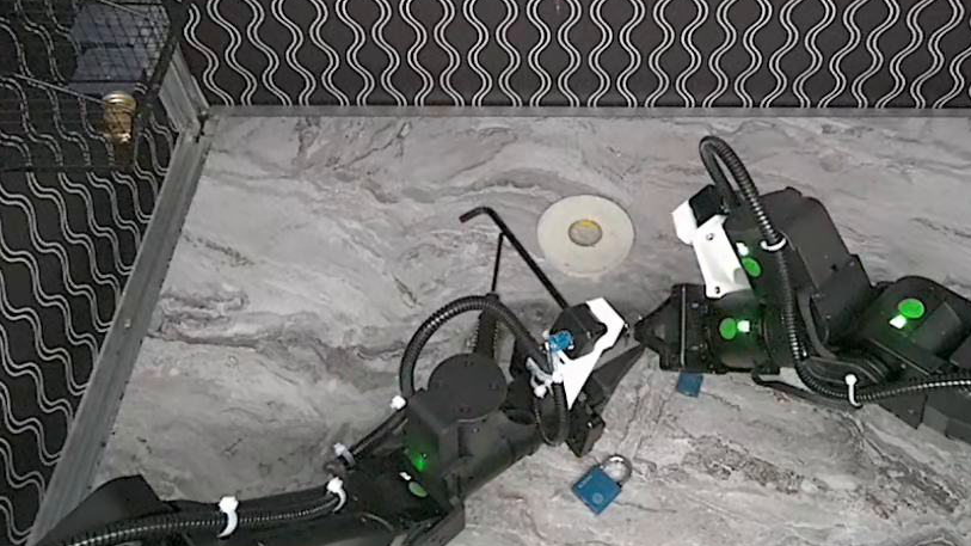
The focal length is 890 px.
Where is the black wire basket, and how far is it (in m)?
(62, 57), 0.952 m
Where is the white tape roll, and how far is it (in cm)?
(587, 237), 108.8 cm
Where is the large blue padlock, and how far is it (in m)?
(602, 484), 0.889 m
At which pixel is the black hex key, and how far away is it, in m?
(484, 210), 1.117 m
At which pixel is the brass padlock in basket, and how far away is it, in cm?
(117, 104), 82.5 cm
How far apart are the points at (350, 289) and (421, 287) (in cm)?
8.2
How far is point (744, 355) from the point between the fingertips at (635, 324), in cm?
13.9
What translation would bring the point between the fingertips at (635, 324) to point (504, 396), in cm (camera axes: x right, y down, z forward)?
-10.3, 3.3, -13.4
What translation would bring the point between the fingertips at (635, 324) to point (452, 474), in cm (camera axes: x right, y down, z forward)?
-14.2, 9.3, -12.1
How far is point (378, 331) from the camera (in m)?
1.009
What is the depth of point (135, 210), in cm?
112.8
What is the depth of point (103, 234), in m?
1.048
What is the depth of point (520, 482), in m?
0.903
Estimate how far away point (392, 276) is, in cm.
105.9
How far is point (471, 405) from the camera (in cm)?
62.6
